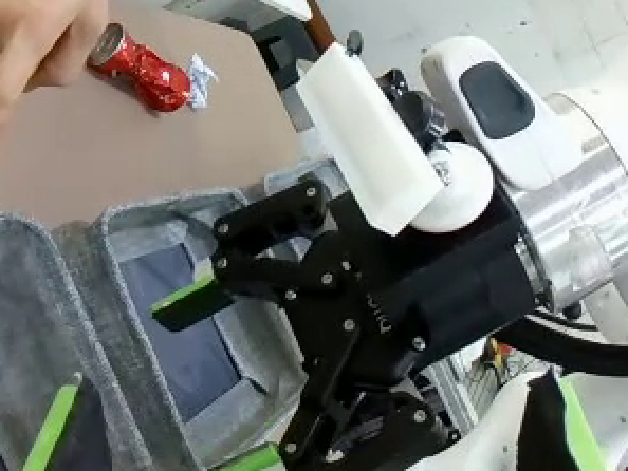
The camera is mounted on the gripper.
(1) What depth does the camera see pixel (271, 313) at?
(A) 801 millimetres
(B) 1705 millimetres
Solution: A
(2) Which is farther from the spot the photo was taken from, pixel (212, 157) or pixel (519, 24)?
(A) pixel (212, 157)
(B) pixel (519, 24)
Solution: B
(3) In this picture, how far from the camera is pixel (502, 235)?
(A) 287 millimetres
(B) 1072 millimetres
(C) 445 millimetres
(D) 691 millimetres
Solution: A
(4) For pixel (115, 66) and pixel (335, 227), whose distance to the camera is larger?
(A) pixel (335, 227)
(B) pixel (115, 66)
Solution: B
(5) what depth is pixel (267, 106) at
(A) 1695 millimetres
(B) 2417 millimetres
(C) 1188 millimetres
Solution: C
